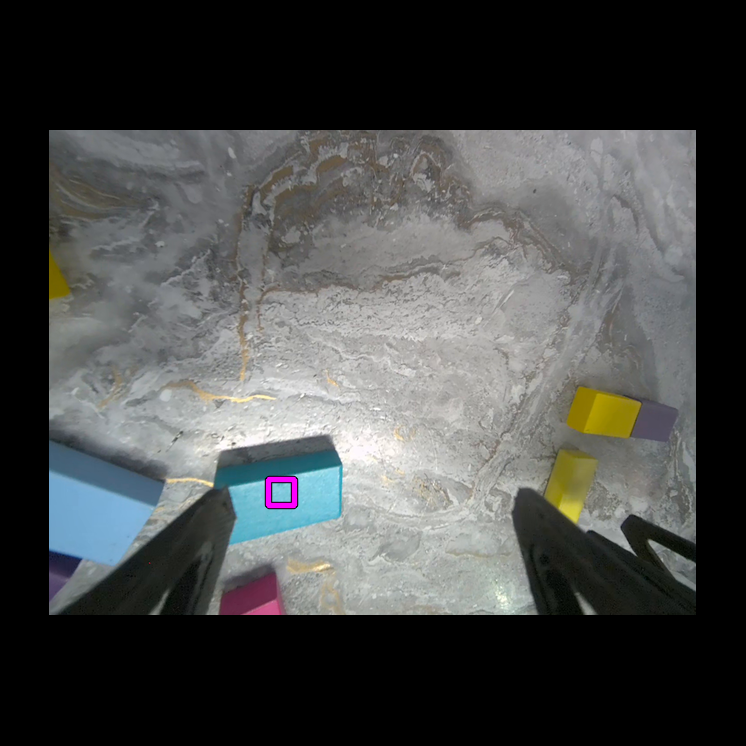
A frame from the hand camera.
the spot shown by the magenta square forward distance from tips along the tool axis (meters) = 0.03
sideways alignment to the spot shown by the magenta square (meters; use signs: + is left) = 0.04
